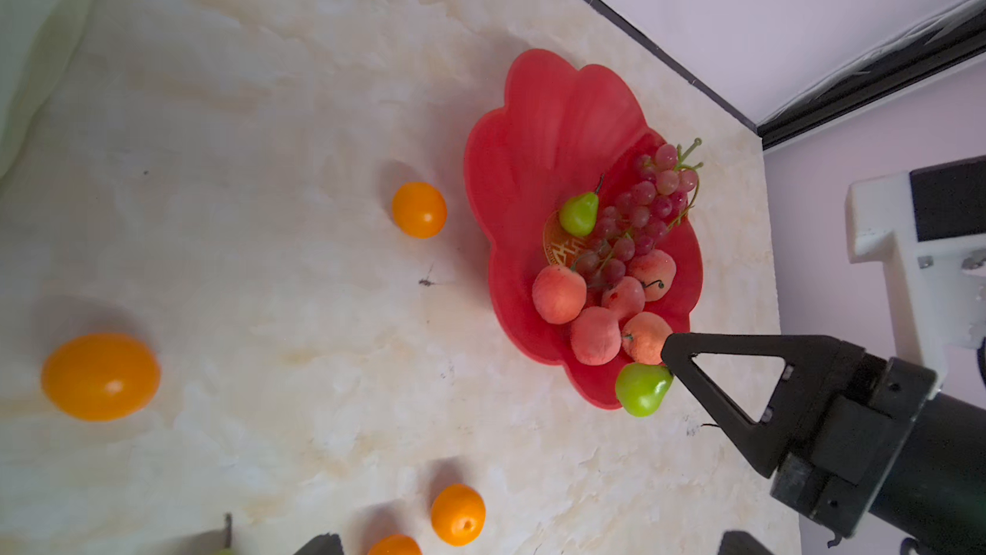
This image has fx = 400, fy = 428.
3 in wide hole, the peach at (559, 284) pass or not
yes
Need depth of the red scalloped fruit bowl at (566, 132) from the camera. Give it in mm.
335
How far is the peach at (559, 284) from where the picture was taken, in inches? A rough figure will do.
11
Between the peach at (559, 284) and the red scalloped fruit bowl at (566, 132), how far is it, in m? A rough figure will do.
0.14
